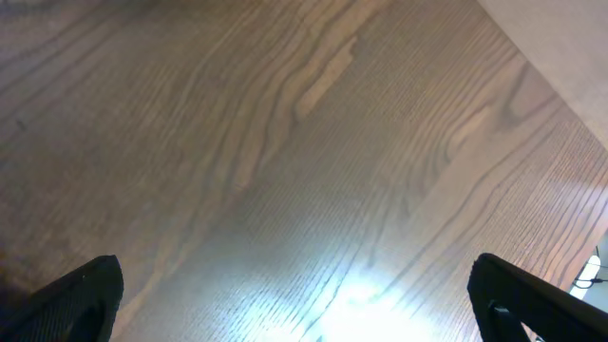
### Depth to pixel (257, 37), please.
About 34.1 cm.

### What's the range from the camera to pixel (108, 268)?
About 8.4 cm.

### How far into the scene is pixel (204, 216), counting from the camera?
About 33.3 cm.

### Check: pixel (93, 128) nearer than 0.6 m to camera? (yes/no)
Yes.

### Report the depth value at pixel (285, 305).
About 35.4 cm.

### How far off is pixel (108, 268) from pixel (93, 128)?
About 28.3 cm.

